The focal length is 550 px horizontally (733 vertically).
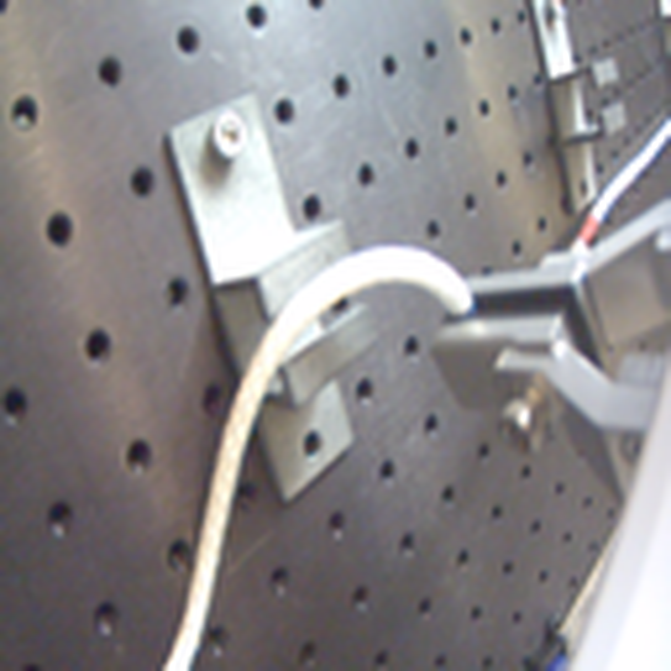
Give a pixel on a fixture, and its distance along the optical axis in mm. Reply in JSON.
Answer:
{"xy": [259, 233], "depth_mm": 156}

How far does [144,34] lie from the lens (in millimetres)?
136

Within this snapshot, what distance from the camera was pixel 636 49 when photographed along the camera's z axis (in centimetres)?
33.9

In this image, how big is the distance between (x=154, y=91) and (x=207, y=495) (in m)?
0.086

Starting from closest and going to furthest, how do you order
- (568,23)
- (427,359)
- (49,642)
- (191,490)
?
(49,642) → (191,490) → (427,359) → (568,23)

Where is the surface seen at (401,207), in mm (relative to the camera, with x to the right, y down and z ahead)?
(22, -36, 194)

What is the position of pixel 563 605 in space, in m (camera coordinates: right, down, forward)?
(0.122, 0.110, 0.273)

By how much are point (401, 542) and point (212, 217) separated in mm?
116

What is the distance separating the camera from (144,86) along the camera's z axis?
137 millimetres

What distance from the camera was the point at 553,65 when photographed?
9.93 inches

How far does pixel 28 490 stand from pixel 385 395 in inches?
4.60

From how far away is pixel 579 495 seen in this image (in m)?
0.278

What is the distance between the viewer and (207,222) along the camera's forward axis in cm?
14.6

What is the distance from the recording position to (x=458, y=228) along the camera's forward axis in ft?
0.699

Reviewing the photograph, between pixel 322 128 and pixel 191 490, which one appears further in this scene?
pixel 322 128

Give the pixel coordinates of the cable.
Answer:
(249, 401)

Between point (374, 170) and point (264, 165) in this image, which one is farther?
point (374, 170)

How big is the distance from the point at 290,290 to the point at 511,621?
179 millimetres

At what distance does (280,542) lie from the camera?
16.5 cm
